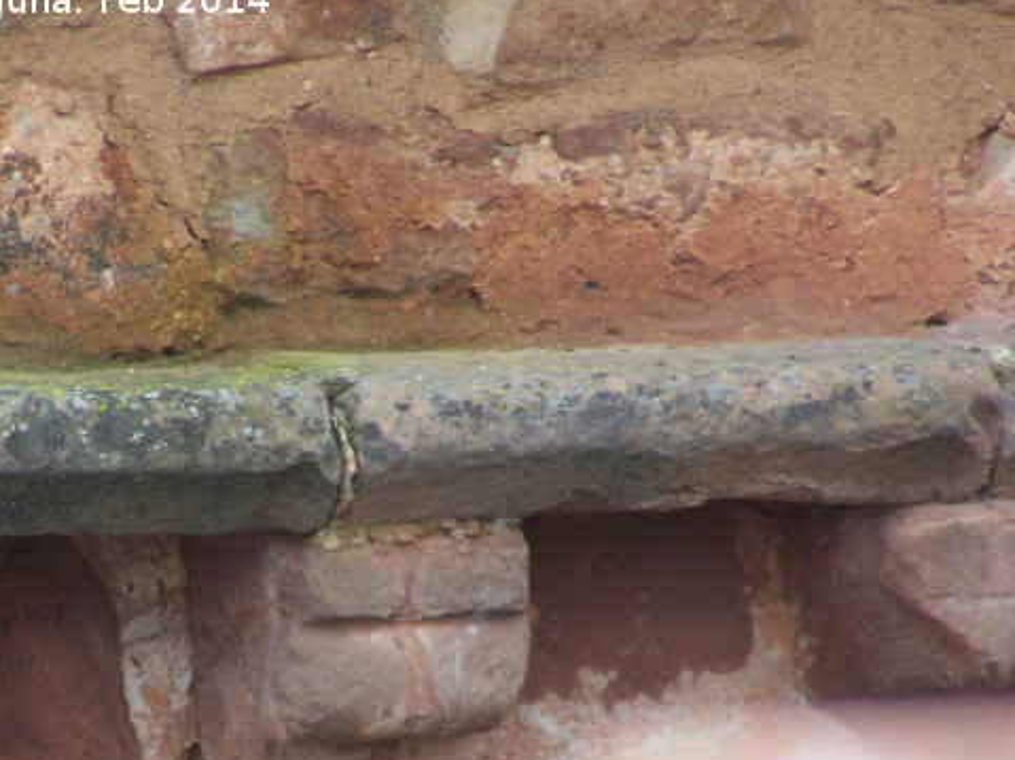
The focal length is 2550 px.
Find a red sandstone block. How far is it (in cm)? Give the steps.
Position in the image: (354, 657)
Endpoints: (198, 670), (528, 640)
Size in the image = √((528 − 198)² + (670 − 640)²) = 331 px
Actual size ≈ 25.1 cm
Depth = focal length × actual size / size in the image = 2550 × 25.1 / 331 = 193.4 cm
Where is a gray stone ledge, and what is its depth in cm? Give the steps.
Position in the image: (672, 428)
Endpoints: (354, 441), (990, 415)
Size in the image = √((990 − 354)² + (441 − 415)²) = 637 px
Actual size ≈ 47.8 cm
Depth = focal length × actual size / size in the image = 2550 × 47.8 / 637 = 191.4 cm
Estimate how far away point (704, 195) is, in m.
2.049
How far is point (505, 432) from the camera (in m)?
1.873
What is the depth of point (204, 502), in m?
1.851
